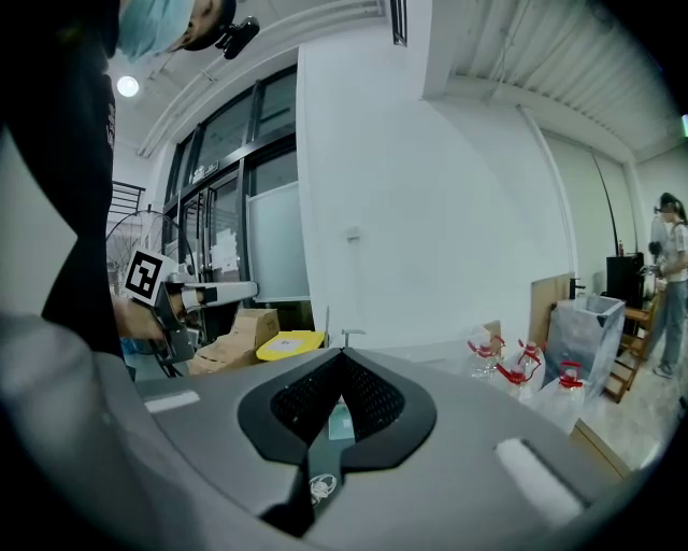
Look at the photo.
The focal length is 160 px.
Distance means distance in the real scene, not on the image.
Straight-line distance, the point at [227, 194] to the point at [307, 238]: 164.8 cm.
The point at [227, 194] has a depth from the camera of 178.2 cm.
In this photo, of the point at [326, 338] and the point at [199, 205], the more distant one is the point at [199, 205].
